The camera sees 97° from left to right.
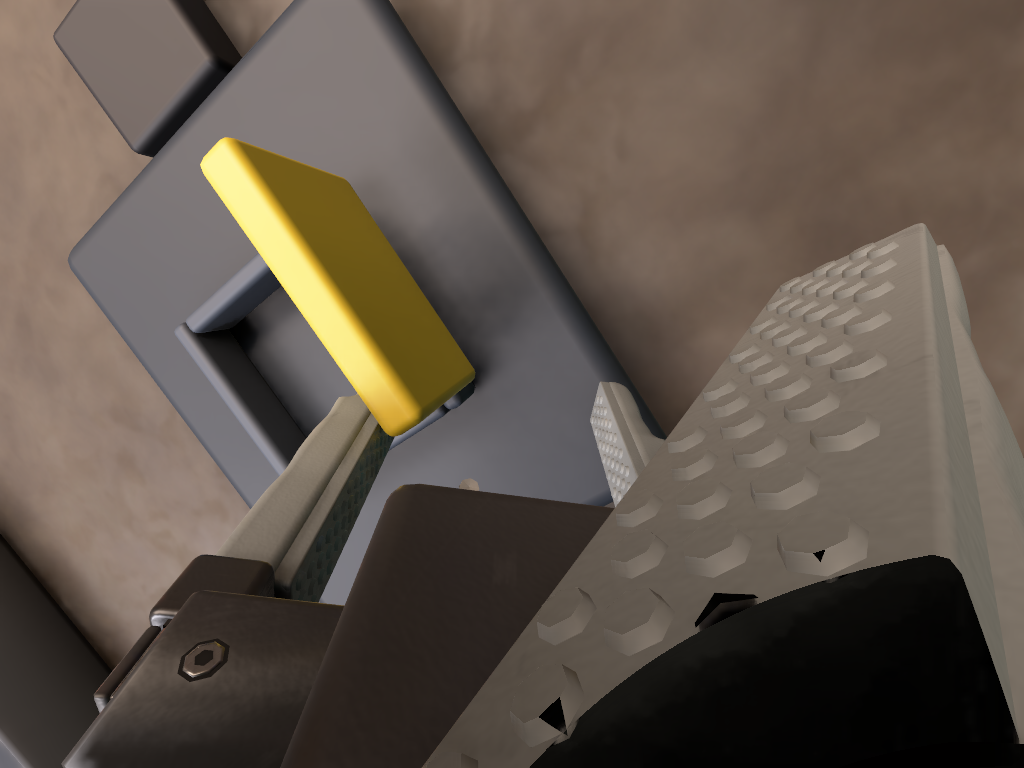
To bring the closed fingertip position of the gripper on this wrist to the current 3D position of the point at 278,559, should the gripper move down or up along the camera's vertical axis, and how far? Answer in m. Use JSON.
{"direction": "down", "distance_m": 0.027}

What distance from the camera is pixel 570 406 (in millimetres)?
186

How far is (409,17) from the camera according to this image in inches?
7.59

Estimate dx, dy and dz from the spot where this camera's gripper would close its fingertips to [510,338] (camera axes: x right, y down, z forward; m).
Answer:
(0.002, -0.020, 0.016)

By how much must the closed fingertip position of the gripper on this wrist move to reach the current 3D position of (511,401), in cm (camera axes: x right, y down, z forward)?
(0.2, 0.6, 2.2)

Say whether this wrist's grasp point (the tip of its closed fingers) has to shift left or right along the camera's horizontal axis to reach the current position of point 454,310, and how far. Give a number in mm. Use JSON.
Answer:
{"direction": "left", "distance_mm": 21}

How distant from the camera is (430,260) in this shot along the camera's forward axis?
0.184 m

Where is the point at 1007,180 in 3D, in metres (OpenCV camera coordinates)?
(0.181, -0.074, 0.166)

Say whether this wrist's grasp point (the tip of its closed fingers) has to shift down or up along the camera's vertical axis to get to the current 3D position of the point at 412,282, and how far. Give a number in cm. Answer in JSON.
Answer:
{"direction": "up", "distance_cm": 3.5}

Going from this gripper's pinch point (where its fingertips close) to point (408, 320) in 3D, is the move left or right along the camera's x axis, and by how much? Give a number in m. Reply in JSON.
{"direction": "left", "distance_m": 0.028}

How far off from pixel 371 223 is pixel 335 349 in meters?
0.058

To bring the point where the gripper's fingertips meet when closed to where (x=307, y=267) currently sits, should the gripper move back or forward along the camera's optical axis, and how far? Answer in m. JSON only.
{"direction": "back", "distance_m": 0.062}

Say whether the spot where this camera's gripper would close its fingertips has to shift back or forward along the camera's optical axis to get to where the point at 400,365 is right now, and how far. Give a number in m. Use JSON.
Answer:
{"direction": "back", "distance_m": 0.055}

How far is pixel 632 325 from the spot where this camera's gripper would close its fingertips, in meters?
0.072

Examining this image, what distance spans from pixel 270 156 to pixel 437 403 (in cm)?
7.5

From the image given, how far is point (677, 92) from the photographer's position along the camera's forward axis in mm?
180

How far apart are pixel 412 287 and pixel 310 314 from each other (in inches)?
1.77

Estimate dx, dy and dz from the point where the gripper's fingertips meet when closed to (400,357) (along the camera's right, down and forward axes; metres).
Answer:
(-0.026, -0.008, -0.052)

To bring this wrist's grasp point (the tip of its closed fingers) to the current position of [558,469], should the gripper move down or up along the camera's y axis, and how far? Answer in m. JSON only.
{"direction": "down", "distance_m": 0.035}

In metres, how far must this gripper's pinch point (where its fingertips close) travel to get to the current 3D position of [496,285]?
0.043
